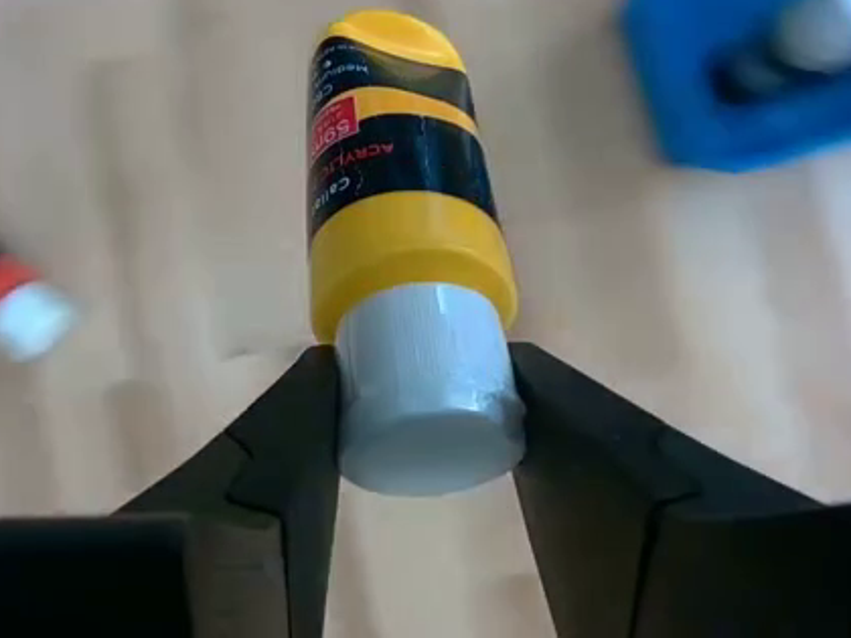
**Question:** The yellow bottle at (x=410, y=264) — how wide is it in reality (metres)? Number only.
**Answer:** 0.032

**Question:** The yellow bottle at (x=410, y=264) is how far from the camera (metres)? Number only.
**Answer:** 0.099

